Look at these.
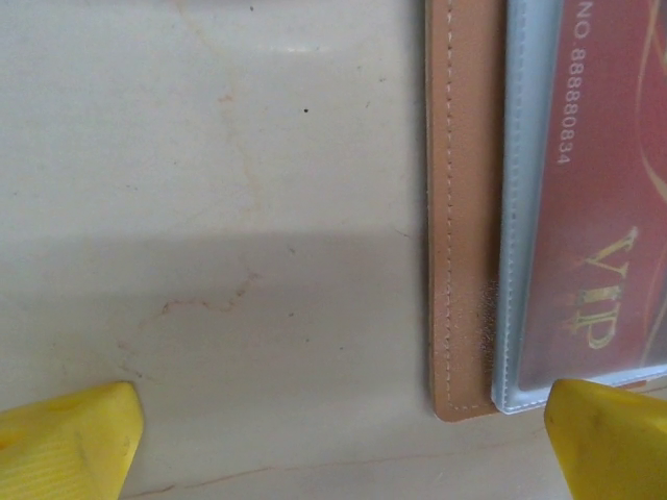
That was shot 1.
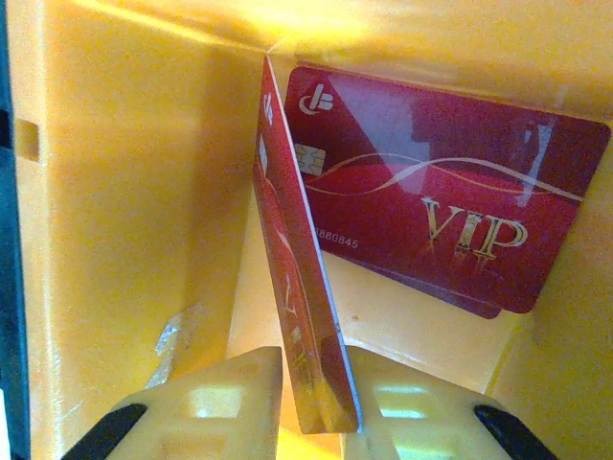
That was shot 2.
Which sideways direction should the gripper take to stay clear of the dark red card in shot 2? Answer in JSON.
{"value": "left"}
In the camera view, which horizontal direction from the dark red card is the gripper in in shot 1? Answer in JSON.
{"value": "left"}
